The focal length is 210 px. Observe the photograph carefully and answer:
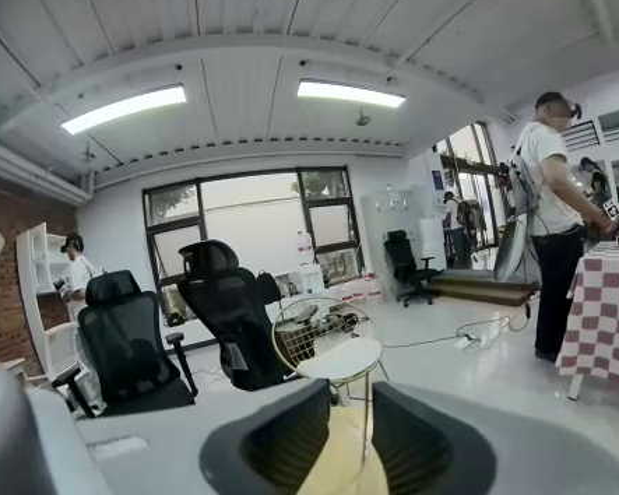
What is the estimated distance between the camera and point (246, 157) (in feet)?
12.202

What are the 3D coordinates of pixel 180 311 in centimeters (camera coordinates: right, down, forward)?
(-225.9, 102.9, 338.2)

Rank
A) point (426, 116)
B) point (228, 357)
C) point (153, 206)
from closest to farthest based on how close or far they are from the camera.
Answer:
point (228, 357), point (426, 116), point (153, 206)

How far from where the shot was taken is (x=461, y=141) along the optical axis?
541.2 cm

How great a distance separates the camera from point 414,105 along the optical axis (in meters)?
2.813

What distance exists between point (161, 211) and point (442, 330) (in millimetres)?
4604

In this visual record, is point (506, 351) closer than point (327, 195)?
Yes

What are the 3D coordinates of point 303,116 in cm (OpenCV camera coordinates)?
(-13.0, -197.0, 303.7)

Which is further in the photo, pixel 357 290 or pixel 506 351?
pixel 357 290

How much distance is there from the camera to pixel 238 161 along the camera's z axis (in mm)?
3783

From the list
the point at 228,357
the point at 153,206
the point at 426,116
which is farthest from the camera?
the point at 153,206

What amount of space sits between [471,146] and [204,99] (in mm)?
7399

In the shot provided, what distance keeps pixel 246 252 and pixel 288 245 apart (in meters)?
0.771

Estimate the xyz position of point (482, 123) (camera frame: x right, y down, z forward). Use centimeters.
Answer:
(595.9, -477.0, 570.8)

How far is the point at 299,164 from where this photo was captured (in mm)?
4069

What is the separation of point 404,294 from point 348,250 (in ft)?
4.849

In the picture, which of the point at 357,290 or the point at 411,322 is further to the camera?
the point at 357,290

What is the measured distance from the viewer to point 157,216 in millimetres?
3471

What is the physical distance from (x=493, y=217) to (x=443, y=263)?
406.4cm

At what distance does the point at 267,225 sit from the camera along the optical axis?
3.955 metres

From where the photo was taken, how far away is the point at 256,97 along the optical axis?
8.037ft

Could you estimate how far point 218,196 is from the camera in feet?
12.419

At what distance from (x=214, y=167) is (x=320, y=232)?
2291 millimetres
